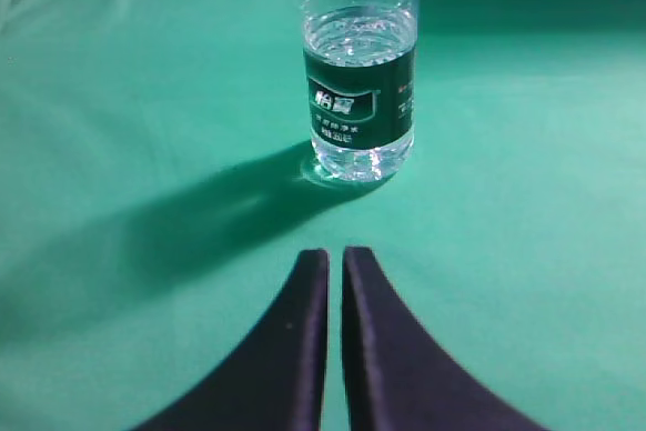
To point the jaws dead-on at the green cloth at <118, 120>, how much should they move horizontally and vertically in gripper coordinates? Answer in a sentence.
The sideways and vertical offset from the gripper's axis to the green cloth at <118, 120> is 15 cm to the left and 5 cm down.
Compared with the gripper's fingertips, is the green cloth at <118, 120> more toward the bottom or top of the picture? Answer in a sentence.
The green cloth at <118, 120> is nearer the top of the picture than the gripper's fingertips.
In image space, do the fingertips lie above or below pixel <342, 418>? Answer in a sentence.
The fingertips appear above pixel <342, 418> in the camera image.
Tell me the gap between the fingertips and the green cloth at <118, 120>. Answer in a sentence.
The Euclidean distance from the gripper fingertips to the green cloth at <118, 120> is 31 cm.
